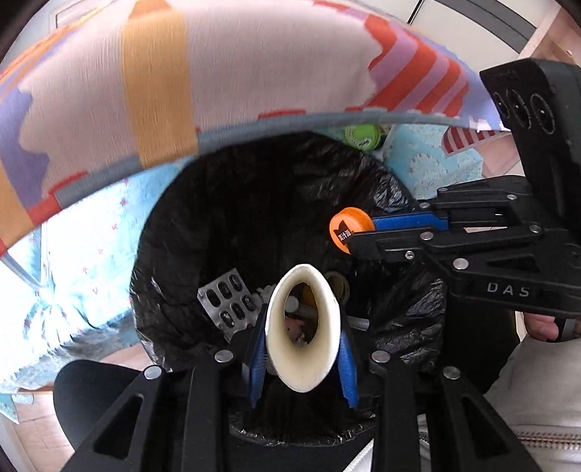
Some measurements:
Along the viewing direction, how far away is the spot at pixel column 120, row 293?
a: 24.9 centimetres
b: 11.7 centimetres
a
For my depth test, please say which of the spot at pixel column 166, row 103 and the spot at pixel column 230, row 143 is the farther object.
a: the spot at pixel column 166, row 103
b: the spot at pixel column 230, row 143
b
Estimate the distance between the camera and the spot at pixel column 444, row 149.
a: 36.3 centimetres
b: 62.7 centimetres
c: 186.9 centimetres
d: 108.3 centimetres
a
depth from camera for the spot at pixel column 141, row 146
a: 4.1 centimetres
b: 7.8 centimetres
b
